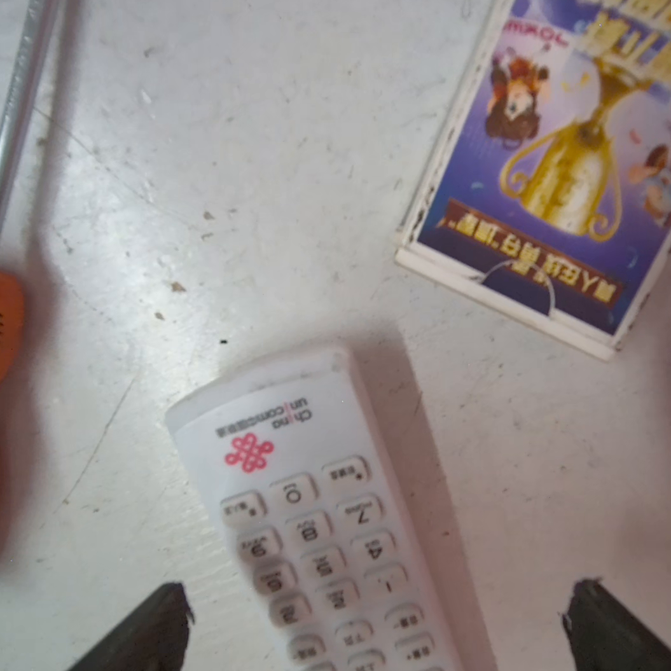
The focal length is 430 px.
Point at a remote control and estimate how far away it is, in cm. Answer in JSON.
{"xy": [276, 438], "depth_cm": 10.5}
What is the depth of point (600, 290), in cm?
10.0
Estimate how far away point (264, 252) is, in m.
0.116
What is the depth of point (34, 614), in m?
0.143
